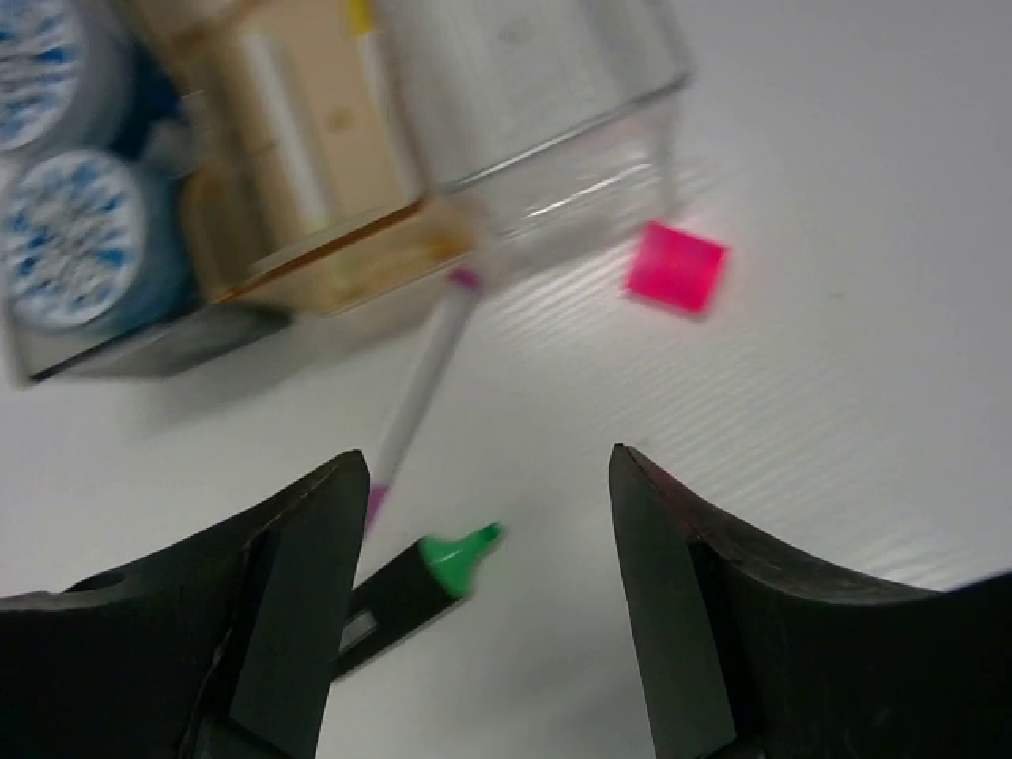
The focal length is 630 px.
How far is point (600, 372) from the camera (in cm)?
23.8
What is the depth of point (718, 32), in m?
0.235
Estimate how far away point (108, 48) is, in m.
0.213
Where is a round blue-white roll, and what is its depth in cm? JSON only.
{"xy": [97, 261], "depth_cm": 20.2}
